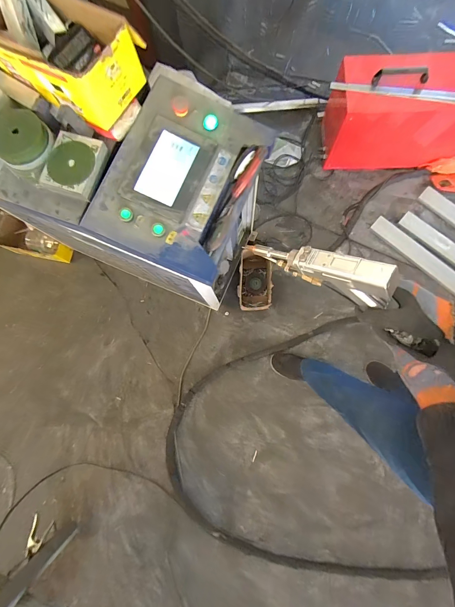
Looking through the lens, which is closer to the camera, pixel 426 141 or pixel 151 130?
pixel 151 130

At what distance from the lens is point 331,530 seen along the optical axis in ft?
3.55

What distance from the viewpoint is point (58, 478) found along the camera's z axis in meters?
1.18

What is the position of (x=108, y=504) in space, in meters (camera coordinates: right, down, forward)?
(-0.471, 0.802, 1.169)

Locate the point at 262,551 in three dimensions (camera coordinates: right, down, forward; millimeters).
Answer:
(136, 934, 1100)

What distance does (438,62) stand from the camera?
0.98m

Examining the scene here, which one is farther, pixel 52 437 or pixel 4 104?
pixel 52 437

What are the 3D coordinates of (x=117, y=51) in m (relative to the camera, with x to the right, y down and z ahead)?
(-0.205, -0.474, 0.537)

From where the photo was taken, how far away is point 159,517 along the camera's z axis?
116.2 cm

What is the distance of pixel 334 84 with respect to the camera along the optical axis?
1.02 metres

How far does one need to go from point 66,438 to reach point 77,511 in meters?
0.28

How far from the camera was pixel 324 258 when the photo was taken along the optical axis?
0.40m

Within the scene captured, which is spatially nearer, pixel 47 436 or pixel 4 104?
pixel 4 104

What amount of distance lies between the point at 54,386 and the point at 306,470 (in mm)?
1102

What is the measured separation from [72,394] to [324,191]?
4.715ft

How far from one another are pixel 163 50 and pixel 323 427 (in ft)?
5.98

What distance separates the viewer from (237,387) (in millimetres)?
1218

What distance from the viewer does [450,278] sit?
122.8 cm

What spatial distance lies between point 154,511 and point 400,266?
1452 mm

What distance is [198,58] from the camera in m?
1.35

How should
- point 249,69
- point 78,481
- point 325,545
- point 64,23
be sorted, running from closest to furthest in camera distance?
point 64,23 → point 325,545 → point 78,481 → point 249,69

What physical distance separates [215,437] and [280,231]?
0.94 m

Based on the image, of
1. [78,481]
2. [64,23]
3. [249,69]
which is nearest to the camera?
[64,23]
